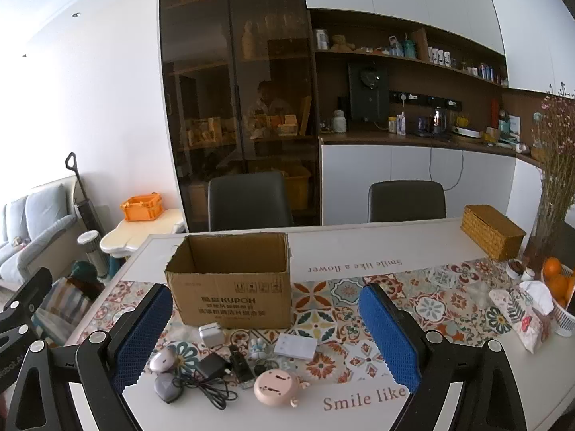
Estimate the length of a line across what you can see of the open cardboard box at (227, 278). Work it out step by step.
True span ≈ 20.5 cm
Edge pixels: (226, 234), (229, 329)
Apparent span = sqrt((229 - 226)^2 + (329 - 234)^2) = 95 px
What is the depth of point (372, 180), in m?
1.216
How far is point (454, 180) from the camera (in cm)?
114.0
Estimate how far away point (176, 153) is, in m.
1.350
